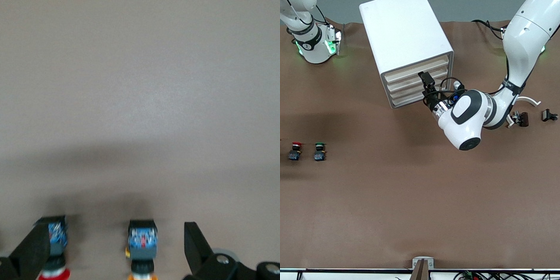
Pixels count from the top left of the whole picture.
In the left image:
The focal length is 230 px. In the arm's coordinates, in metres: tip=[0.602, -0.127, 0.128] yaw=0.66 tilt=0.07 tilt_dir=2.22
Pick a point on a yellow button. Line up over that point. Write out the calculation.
Yellow button: at (141, 248)
Where the gripper would land: (122, 183)
Error right in the picture ≈ 0.023 m
Error up in the picture ≈ -0.073 m
Picture right, in the arm's axes = (cos(yaw), sin(yaw)) = (cos(0.66), sin(0.66)) = (0.790, 0.613)
Picture up, in the arm's axes = (-sin(yaw), cos(yaw)) = (-0.613, 0.790)
Move = error right × picture right + error up × picture up = 0.023 × (0.790, 0.613) + (-0.073) × (-0.613, 0.790) = (0.063, -0.044) m
Goal = tip + move = (0.602, -0.127) + (0.063, -0.044) = (0.665, -0.171) m
Distance to move = √(0.063² + (-0.044)²) = 0.077 m
Already lined up (within 0.02 m)? 0.077 ≥ 0.02, so no
